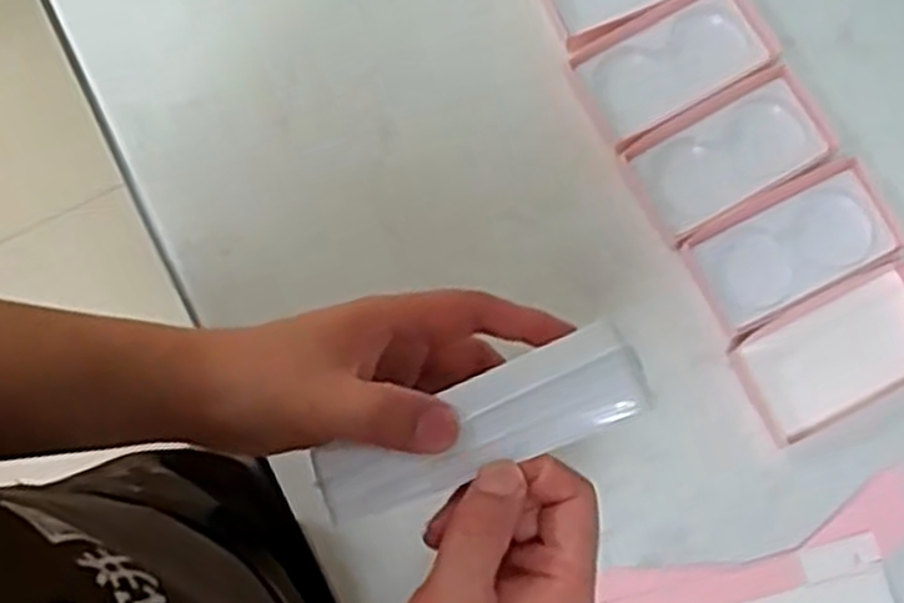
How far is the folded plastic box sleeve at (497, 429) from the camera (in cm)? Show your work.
Edge pixels: (322, 499), (638, 358)
Actual size ≈ 13.6 cm
Size in pixels = √((638 − 322)² + (499 − 358)²) = 346 px
Focal length ≈ 950 px
Depth = focal length × actual size ÷ size in pixels = 950 × 13.6 ÷ 346 = 37.3 cm
